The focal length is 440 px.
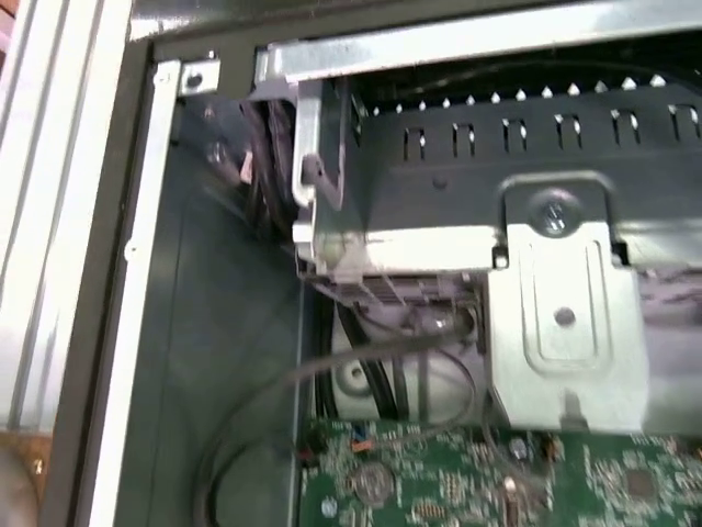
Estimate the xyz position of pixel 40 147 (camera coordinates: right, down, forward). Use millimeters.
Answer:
(-201, -78, 279)

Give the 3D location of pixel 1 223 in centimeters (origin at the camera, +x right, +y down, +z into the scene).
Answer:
(-22.6, -2.9, 27.9)

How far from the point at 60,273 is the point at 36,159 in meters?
0.077

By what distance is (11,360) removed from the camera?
0.889ft

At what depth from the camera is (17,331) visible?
272 millimetres

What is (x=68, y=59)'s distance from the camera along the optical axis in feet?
0.914

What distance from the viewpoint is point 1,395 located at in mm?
268

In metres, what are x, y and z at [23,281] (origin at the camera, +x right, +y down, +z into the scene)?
(-0.208, 0.009, 0.274)

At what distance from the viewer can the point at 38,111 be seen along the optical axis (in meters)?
0.280

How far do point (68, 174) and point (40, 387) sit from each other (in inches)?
5.30

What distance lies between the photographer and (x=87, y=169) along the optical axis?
0.274m

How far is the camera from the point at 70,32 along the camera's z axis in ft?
0.916

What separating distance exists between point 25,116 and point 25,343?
0.146 m

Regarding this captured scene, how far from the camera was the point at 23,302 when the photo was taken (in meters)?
0.273

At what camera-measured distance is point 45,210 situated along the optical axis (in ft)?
0.902
